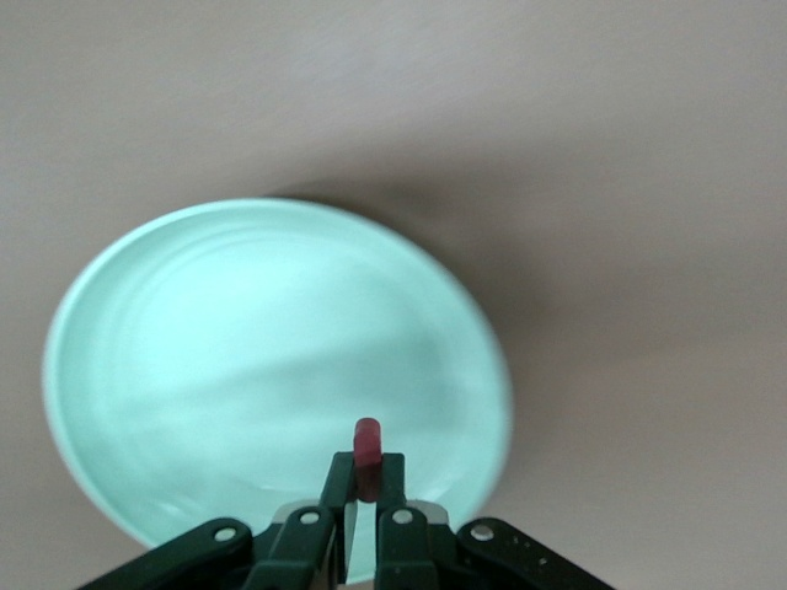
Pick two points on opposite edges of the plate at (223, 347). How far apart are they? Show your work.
Real size ≈ 18.9 cm
Edges: (43, 382), (500, 352)
Apparent size = √((500 − 43)² + (382 − 352)²) = 458 px
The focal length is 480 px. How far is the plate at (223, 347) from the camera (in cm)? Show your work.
Depth = focal length × real size / apparent size = 480 × 18.9 / 458 = 19.8 cm
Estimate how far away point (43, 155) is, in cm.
18.9
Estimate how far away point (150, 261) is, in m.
0.188
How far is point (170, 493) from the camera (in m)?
0.230
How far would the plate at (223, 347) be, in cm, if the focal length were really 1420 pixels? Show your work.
Depth = focal length × real size / apparent size = 1420 × 18.9 / 458 = 58.6 cm
